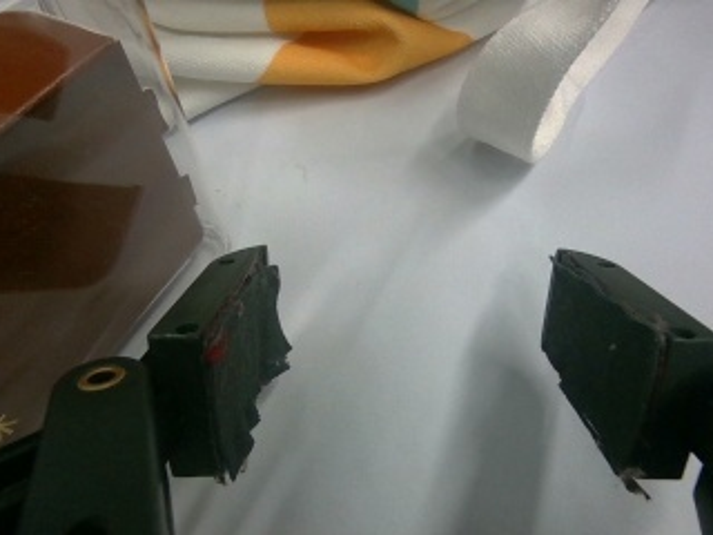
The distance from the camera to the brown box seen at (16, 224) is 2.9 in.
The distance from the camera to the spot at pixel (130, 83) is 3.3 in.
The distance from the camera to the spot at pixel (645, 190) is 5.6 in.
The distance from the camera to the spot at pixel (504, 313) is 4.7 in.
